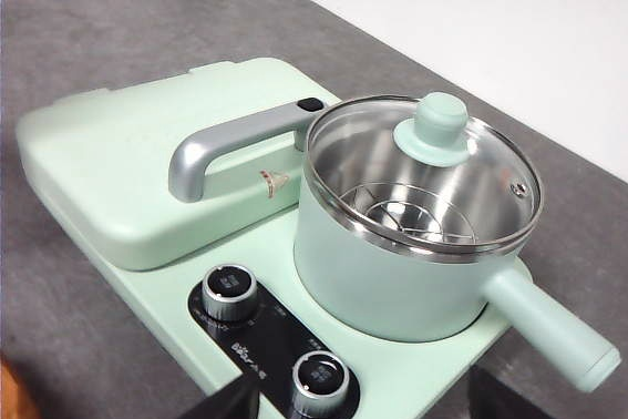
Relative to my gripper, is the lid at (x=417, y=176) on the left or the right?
Right.
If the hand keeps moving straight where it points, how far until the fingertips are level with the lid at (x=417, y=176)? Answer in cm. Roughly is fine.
About 24cm.
